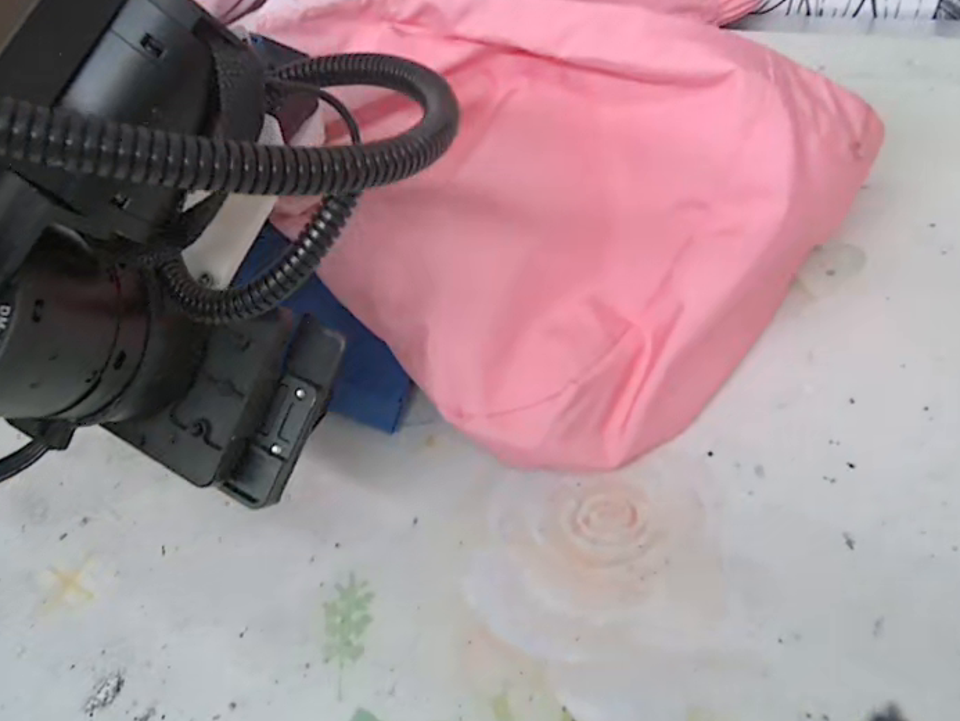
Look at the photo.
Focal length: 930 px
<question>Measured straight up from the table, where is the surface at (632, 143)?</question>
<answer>It's 3.8 inches up.</answer>
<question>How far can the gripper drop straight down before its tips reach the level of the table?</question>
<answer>The tips are 9.8 inches up.</answer>
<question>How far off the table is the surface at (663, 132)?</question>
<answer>It's 3.9 inches up.</answer>
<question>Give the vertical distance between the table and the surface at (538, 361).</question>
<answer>Its height is 1.6 inches.</answer>
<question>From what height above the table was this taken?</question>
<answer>The camera is at 13.6 inches.</answer>
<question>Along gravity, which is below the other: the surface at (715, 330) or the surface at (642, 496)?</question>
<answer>It's the surface at (642, 496).</answer>
